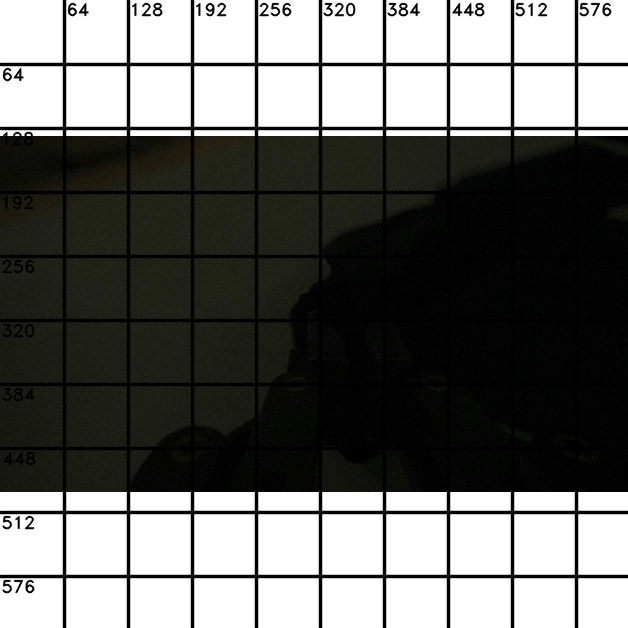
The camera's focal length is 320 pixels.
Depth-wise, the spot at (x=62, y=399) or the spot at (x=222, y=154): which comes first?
The spot at (x=62, y=399).
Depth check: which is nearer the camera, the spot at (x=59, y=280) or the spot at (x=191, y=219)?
The spot at (x=59, y=280).
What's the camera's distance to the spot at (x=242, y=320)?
Around 197 mm.
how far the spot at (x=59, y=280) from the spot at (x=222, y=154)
Around 187 mm.
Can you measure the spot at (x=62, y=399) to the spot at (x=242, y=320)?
Around 102 mm.
